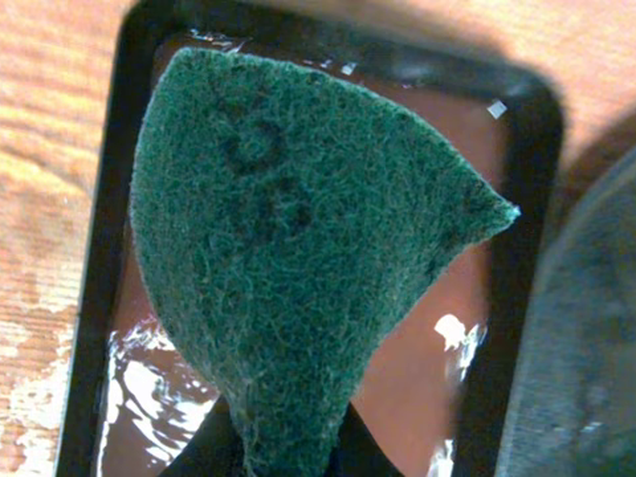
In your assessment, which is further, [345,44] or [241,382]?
[345,44]

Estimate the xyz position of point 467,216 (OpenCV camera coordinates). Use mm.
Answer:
(25, -4, 75)

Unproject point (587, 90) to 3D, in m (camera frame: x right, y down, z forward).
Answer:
(0.143, -0.079, 0.240)

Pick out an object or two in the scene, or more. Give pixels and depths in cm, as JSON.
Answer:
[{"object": "brown tray", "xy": [518, 172], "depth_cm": 21.1}, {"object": "sponge", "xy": [293, 252], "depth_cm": 6.5}]

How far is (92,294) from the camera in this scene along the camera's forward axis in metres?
0.161

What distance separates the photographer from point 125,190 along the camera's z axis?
177 millimetres

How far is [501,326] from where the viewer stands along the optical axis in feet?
0.679

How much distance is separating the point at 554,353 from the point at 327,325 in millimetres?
220

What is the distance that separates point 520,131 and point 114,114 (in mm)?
181

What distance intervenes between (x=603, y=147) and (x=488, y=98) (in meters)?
0.082

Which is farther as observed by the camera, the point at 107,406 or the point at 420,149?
the point at 107,406

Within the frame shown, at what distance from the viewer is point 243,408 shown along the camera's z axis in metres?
0.065

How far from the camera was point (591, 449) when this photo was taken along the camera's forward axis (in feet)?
0.821

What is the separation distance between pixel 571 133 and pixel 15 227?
282 mm

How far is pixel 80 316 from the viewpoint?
15.3 centimetres

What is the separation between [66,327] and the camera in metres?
0.191

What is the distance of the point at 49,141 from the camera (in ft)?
0.605

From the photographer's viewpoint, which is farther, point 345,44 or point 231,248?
point 345,44
